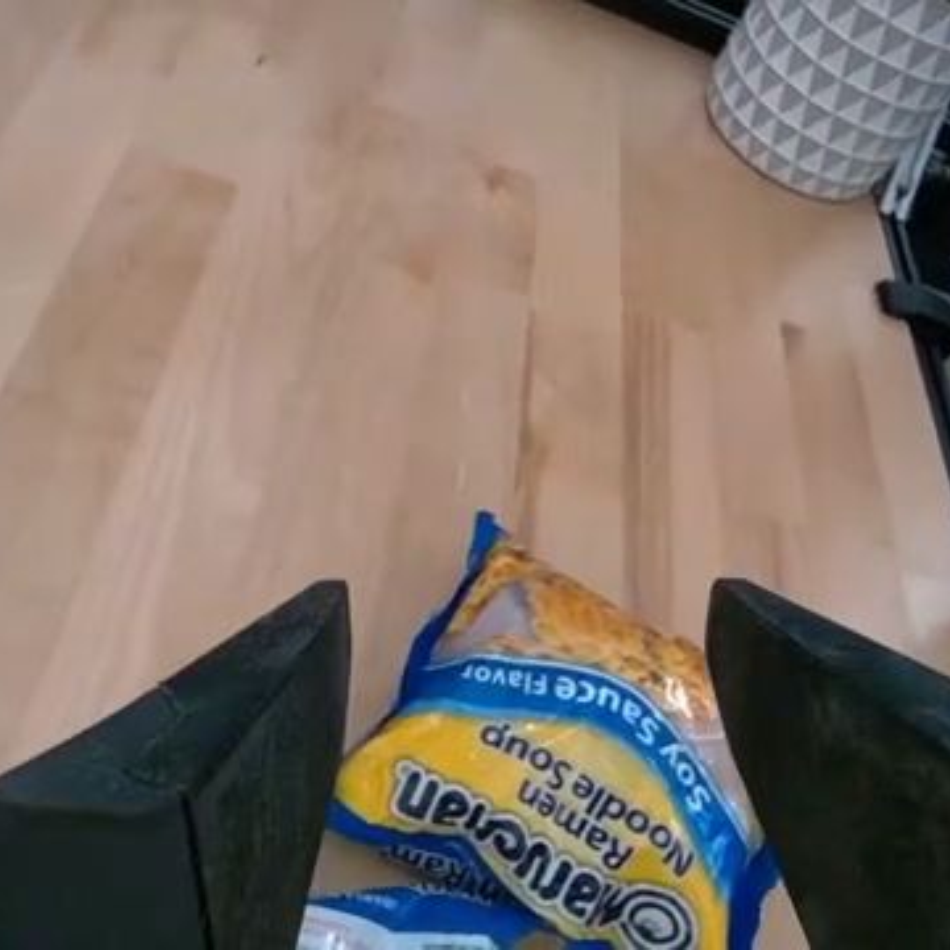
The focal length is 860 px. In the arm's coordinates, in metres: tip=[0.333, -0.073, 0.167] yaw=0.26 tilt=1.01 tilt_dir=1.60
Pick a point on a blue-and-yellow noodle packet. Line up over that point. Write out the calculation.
Blue-and-yellow noodle packet: pixel (542, 777)
Going straight down, the gripper lands at: (293, 883)
Error right in the image ≈ 0.057 m
Error up in the image ≈ 0.022 m
Image right, in the arm's axes = (cos(yaw), sin(yaw)) = (cos(0.26), sin(0.26)) = (0.966, 0.257)
Image up, in the arm's axes = (-sin(yaw), cos(yaw)) = (-0.257, 0.966)
Move = error right × image right + error up × image up = 0.057 × (0.966, 0.257) + 0.022 × (-0.257, 0.966) = (0.049, 0.036) m
Target = tip + move = (0.333, -0.073) + (0.049, 0.036) = (0.382, -0.037) m
Distance to move = √(0.049² + 0.036²) = 0.061 m
Lined up before moving (within 0.02 m)? 0.061 ≥ 0.02, so no
